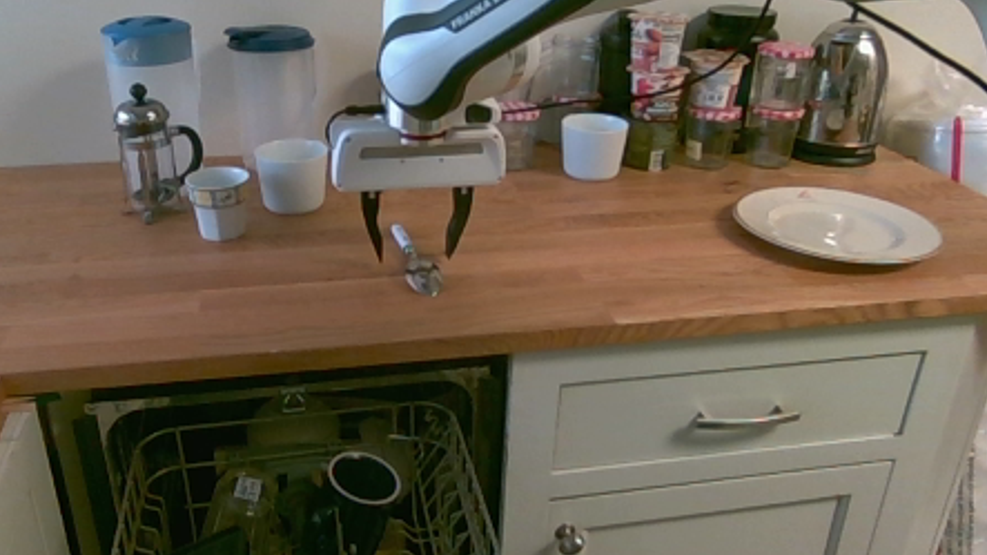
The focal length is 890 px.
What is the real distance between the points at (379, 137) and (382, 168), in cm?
3.8
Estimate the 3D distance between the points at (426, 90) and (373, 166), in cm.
20.4
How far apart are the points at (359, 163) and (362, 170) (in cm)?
0.9
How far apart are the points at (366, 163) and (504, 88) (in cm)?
19.4
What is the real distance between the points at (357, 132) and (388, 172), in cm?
6.0
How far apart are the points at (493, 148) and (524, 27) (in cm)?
27.7
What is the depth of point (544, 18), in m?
0.729
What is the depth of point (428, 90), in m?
0.810
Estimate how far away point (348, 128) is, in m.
0.981
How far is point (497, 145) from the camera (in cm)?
100.5
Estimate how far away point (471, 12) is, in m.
0.763
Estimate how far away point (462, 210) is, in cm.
105.2
